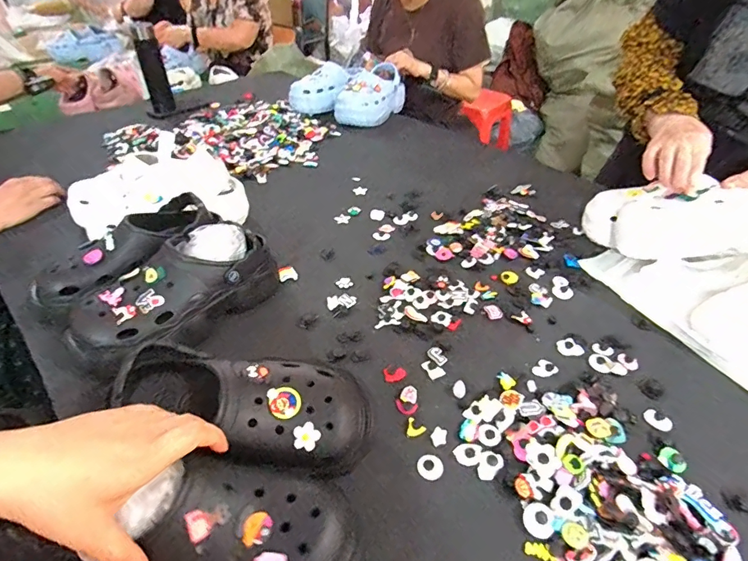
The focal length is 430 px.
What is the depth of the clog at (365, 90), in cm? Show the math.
Opposite edges: (336, 97), (405, 97)
Actual span ~ 19.1 cm
Span in the image = 405 - 336 = 69 px
Depth = focal length * actual span / span in the image = 430 * 19.1 / 69 = 119.0 cm
